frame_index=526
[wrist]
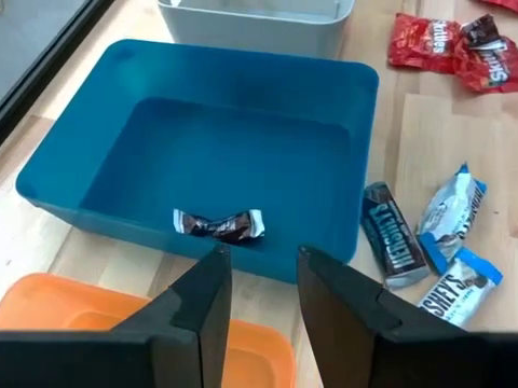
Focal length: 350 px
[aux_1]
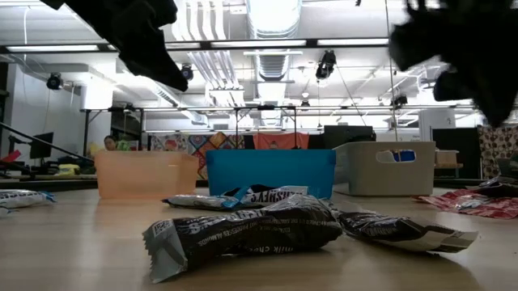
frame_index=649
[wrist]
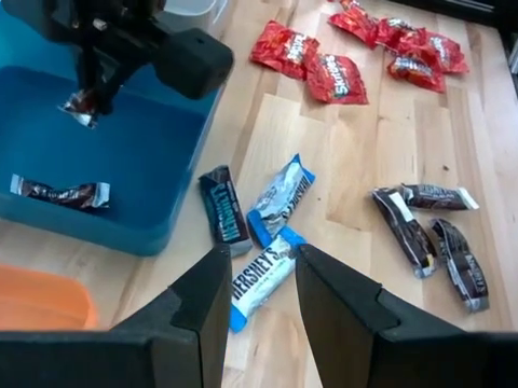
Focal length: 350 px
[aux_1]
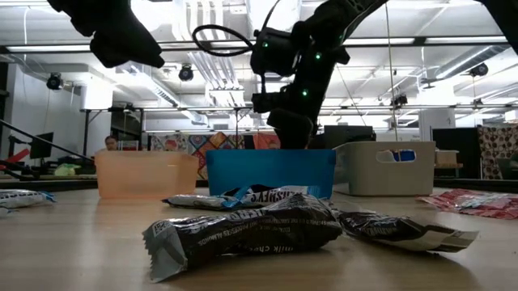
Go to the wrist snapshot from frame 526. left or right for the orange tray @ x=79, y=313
From what I can see, left.
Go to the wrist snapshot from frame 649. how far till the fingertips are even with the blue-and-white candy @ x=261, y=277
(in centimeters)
The blue-and-white candy @ x=261, y=277: 13.7 cm.
